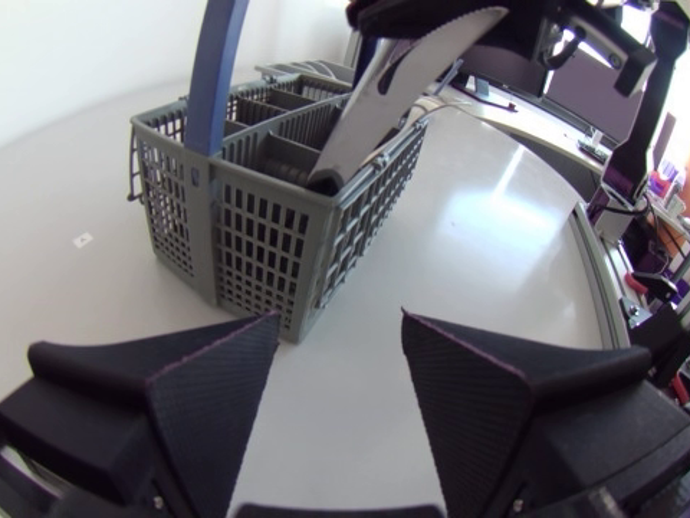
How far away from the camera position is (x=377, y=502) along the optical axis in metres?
0.14

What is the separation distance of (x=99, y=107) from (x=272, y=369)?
0.60 metres

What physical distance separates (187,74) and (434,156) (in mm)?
614

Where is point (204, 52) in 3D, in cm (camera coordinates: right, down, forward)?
(-6.2, -9.0, 11.3)

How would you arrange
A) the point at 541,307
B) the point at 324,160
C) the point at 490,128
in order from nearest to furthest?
the point at 324,160
the point at 541,307
the point at 490,128

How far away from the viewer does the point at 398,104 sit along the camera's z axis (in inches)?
4.52

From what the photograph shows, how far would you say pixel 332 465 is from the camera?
159 mm

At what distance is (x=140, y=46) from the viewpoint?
1.544 ft

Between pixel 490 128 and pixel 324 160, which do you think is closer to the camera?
pixel 324 160

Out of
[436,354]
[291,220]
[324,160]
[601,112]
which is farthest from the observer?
[601,112]

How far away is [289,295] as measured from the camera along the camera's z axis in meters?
0.18

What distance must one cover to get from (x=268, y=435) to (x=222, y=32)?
0.20 m

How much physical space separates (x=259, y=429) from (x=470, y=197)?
0.41 metres

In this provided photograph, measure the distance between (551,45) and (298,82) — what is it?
0.28 meters

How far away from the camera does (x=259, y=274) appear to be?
188 mm

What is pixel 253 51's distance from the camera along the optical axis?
0.81 meters

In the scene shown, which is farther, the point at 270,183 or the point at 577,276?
the point at 577,276

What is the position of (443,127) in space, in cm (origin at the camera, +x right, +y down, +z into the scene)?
(23.8, -31.1, 71.1)

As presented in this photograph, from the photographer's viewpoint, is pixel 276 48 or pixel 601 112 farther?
pixel 601 112

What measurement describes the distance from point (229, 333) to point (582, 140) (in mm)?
2073

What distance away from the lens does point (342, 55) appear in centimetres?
129.4

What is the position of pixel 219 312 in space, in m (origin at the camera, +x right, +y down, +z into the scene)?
(-0.089, 0.039, 0.217)

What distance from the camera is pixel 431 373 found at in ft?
0.27
